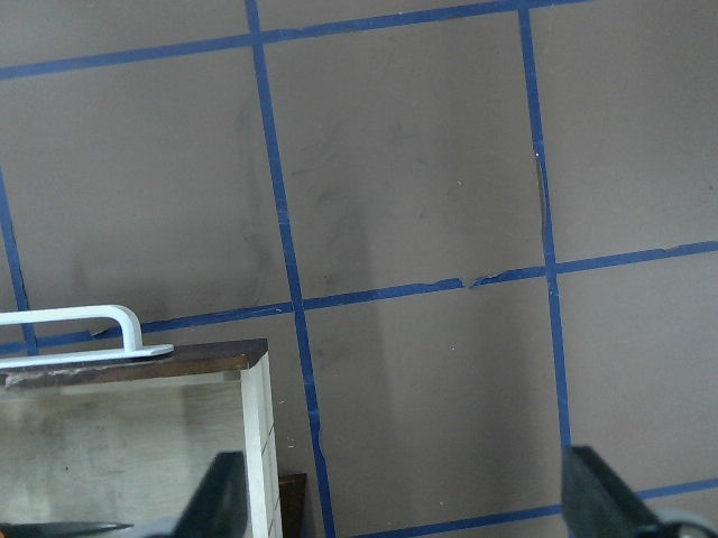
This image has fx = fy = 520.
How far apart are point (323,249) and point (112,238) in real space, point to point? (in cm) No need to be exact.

19 centimeters

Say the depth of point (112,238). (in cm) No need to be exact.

46 centimeters

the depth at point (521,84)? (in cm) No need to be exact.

47 centimeters

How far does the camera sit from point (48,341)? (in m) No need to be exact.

0.47 meters

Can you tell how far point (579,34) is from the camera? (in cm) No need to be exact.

46 centimeters

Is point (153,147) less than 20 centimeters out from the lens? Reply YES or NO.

NO

